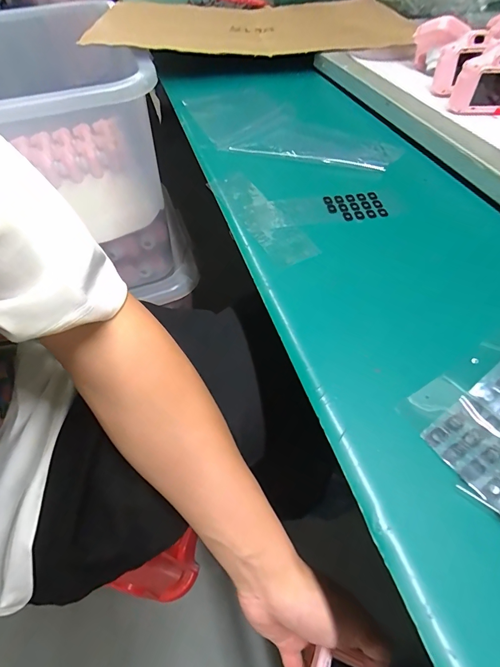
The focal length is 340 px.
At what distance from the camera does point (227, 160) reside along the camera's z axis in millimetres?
377

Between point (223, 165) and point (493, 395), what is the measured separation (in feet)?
1.07

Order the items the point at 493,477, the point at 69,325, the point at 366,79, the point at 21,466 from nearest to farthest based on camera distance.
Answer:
1. the point at 493,477
2. the point at 69,325
3. the point at 21,466
4. the point at 366,79

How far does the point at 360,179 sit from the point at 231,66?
13.78 inches

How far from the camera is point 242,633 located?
731 millimetres

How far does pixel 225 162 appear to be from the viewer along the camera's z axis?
0.38 metres

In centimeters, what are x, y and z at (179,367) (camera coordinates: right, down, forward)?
(-5.5, 2.7, 26.8)

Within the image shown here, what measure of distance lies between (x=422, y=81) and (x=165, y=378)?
547mm

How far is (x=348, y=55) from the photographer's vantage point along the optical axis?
1.695 feet

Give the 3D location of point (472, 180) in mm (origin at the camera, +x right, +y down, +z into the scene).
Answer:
(208, -143, 320)

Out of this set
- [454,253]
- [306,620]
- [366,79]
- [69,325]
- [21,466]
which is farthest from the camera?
[366,79]

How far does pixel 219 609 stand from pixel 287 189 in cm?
86.9

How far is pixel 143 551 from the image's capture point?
29.5 cm

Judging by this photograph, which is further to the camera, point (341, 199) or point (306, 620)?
point (341, 199)

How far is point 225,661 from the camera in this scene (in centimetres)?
71.5

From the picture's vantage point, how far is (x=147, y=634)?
2.505 ft

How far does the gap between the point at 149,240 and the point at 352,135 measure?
1.487ft

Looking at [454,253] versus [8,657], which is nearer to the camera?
[454,253]

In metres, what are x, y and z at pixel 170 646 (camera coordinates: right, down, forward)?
(-0.174, 0.683, 0.747)

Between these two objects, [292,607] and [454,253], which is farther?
[454,253]

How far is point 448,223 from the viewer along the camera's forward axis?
0.32 m

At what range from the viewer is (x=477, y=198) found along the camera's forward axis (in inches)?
12.23

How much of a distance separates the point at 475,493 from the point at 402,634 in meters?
0.71
